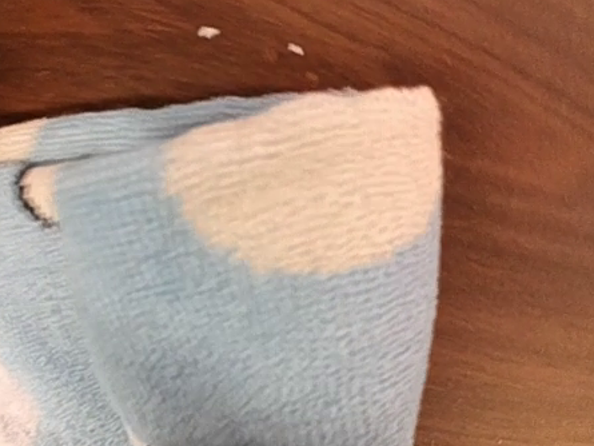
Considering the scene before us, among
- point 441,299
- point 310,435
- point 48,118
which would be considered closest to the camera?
point 310,435

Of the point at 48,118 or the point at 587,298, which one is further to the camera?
the point at 587,298

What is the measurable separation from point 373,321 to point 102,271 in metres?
0.053

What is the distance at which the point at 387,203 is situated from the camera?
8.0 centimetres

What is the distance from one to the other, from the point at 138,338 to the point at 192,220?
26mm

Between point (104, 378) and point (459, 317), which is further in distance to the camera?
point (459, 317)

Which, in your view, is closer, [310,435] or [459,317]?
[310,435]

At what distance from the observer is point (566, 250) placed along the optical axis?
4.70 inches

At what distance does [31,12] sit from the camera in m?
0.095

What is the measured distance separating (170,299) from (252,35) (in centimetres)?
6.5

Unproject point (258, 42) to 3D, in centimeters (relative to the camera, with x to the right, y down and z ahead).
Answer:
(-0.9, -4.4, 10.4)

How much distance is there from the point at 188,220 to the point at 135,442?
0.048 meters

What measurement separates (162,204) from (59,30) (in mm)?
59

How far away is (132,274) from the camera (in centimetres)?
8.3

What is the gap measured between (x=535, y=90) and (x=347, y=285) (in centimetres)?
8.5

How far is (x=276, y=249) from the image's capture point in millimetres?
80

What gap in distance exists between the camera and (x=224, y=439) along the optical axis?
73 mm

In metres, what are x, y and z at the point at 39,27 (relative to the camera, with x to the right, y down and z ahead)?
(-0.065, -0.051, 0.096)

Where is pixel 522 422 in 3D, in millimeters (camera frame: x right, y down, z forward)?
(73, 63, 124)

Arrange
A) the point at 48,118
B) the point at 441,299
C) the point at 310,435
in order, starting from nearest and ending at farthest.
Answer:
the point at 310,435
the point at 48,118
the point at 441,299

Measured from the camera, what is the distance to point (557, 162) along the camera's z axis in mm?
117

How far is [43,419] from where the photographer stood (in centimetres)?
8.9

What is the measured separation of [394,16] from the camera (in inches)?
4.22
